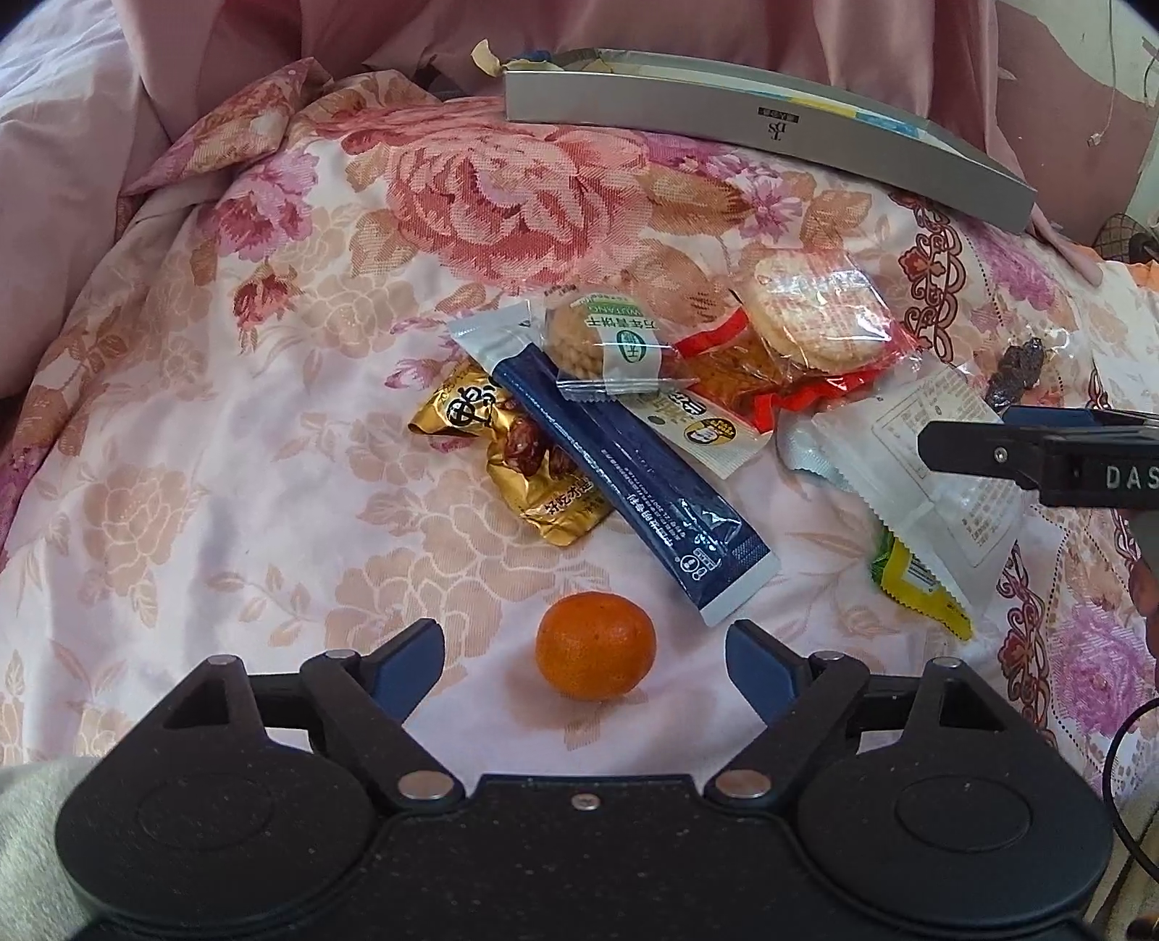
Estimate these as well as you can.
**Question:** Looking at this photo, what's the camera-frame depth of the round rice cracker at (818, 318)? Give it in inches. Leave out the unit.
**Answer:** 8.8

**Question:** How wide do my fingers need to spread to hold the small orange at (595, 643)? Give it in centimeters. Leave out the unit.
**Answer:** 3.8

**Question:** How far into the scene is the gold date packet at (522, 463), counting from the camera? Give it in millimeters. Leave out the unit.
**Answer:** 216

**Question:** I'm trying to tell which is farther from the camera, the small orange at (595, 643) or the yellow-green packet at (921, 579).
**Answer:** yellow-green packet

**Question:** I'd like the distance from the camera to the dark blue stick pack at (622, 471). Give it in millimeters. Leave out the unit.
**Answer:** 202

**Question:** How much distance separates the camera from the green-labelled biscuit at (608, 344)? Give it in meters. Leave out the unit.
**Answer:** 0.209

